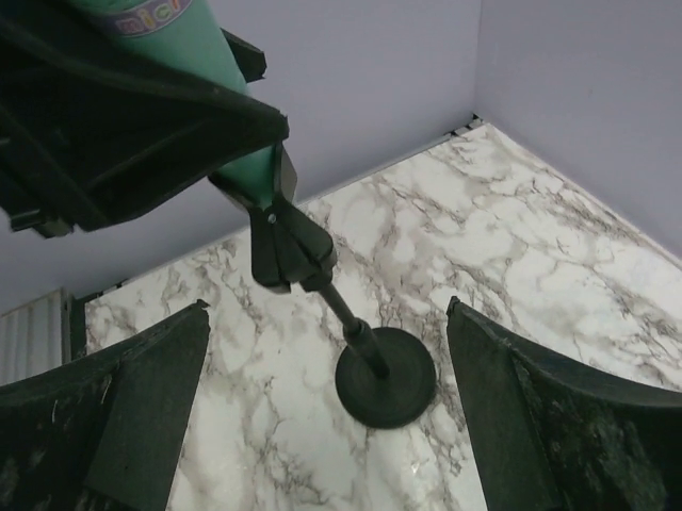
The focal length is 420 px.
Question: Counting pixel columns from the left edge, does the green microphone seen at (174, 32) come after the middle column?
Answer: No.

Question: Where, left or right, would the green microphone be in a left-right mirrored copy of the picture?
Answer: Right.

